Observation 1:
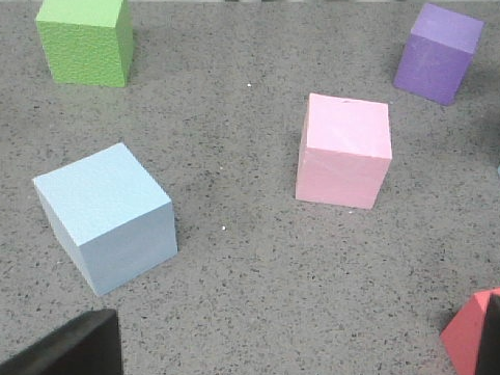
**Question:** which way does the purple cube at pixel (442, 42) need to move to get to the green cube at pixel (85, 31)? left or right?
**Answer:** Left.

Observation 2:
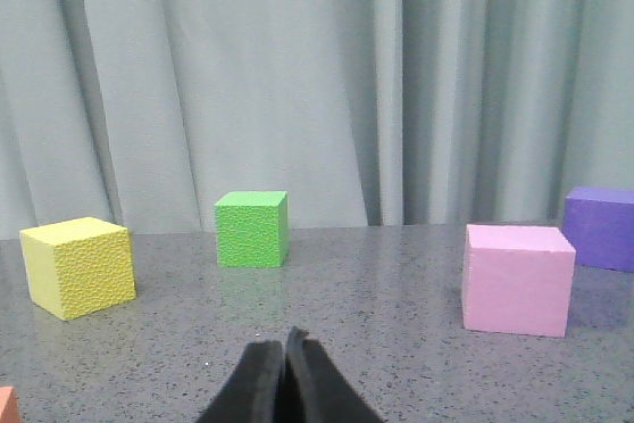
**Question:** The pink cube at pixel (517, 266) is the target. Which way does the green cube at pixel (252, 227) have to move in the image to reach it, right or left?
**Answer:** Right.

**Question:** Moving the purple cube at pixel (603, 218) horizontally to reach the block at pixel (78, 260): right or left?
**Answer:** Left.

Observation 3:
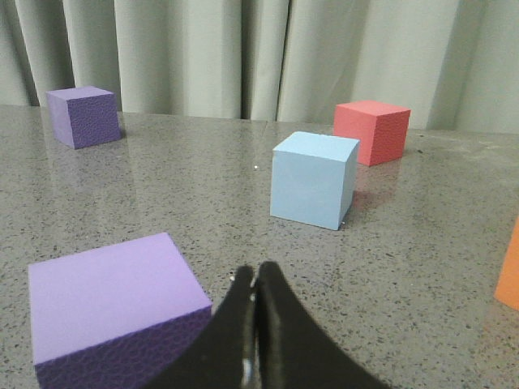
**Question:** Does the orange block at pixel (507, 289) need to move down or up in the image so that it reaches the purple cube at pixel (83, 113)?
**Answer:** Up.

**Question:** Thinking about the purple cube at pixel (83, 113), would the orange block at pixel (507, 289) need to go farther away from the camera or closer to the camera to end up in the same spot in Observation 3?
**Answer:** Farther.

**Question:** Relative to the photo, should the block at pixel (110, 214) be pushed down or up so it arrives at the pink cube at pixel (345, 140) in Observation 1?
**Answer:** Up.

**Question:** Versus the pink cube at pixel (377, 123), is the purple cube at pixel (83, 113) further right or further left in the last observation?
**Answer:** Left.

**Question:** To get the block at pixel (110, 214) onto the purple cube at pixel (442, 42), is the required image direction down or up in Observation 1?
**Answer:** Up.

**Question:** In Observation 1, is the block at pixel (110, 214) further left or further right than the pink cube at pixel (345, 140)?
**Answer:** Left.

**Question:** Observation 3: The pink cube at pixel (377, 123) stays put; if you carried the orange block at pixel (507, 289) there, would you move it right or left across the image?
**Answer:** Left.

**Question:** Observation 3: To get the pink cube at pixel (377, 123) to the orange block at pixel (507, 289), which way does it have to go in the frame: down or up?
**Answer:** Down.

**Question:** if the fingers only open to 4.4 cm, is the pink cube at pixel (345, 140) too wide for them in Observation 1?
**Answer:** Yes.

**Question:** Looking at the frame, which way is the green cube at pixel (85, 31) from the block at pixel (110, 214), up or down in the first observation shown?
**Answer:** Up.

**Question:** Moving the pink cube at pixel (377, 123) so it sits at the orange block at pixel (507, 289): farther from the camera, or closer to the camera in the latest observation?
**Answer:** Closer.

